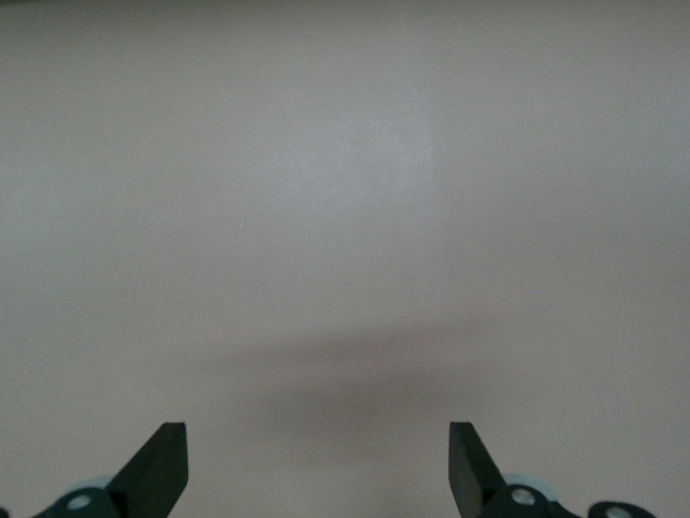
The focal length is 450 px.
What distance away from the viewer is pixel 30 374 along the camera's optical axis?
0.615 metres

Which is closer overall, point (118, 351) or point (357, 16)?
point (357, 16)

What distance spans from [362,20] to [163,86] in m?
0.275

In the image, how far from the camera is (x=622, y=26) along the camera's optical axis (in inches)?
22.44

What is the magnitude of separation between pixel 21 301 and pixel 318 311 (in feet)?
1.344

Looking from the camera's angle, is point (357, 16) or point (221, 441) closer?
point (357, 16)

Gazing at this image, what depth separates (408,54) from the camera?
57.7cm

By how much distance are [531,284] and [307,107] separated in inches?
14.99

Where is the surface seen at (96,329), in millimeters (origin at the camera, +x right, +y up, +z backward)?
(-342, -97, -610)

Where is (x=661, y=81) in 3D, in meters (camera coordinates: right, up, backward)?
(0.414, 0.231, -0.574)

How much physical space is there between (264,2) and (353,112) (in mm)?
183

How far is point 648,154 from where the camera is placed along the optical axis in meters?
0.581

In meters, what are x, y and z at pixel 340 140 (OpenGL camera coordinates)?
(-0.005, 0.156, -0.586)

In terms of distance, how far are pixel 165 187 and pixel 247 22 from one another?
9.49 inches

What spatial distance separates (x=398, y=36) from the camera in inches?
22.65

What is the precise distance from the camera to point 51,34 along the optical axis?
0.583 m

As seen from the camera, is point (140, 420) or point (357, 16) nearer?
point (357, 16)

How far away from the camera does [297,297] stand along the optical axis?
60.2 centimetres

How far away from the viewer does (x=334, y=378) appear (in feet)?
1.998

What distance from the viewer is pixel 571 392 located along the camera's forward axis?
60.4 cm

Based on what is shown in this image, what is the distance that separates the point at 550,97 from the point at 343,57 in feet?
0.907
